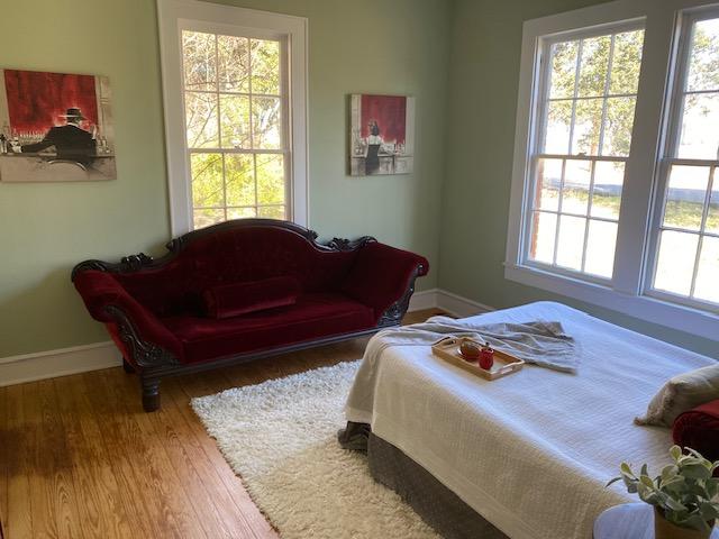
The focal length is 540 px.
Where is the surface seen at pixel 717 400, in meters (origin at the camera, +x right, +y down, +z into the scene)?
(1.12, 0.41, 1.69)

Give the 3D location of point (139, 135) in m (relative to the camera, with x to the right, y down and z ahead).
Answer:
(-1.42, -0.87, 3.48)

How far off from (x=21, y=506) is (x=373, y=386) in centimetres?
157

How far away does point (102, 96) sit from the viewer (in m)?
3.30

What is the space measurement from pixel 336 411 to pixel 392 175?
226cm

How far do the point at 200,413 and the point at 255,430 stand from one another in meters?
0.39

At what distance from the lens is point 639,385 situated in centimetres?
214

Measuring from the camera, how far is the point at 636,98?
3301 mm

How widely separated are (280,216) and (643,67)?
260 centimetres

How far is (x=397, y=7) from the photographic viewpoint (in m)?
4.28

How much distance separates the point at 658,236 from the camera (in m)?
3.31

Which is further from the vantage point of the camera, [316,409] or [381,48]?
[381,48]

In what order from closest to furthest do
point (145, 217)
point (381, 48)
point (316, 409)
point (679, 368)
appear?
point (679, 368) < point (316, 409) < point (145, 217) < point (381, 48)

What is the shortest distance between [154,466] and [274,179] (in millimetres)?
2227

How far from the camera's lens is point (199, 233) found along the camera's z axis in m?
3.69

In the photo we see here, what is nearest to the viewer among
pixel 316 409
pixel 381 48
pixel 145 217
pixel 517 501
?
pixel 517 501

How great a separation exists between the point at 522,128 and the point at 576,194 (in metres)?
0.66

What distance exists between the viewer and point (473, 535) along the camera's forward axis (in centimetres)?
189

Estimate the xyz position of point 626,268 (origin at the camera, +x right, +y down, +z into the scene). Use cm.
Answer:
(171, 0, 346)

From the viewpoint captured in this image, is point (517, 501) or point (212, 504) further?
point (212, 504)

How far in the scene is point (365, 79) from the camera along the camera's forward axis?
4254mm

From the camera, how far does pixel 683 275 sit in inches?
127

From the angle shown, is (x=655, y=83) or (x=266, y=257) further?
(x=266, y=257)
